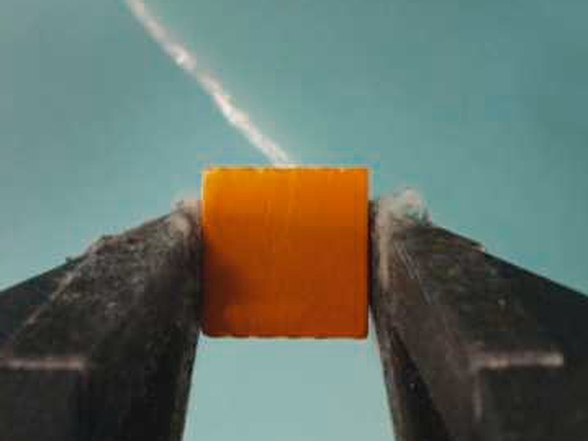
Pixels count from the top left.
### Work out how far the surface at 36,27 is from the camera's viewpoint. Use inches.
13.5 inches

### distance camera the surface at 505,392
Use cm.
8.5 centimetres

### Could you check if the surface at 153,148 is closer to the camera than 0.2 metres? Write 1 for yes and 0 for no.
0

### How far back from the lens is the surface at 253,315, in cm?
14.2 centimetres

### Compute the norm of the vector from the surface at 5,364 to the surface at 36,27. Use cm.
26.9 centimetres

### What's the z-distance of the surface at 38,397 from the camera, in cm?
8.4 centimetres

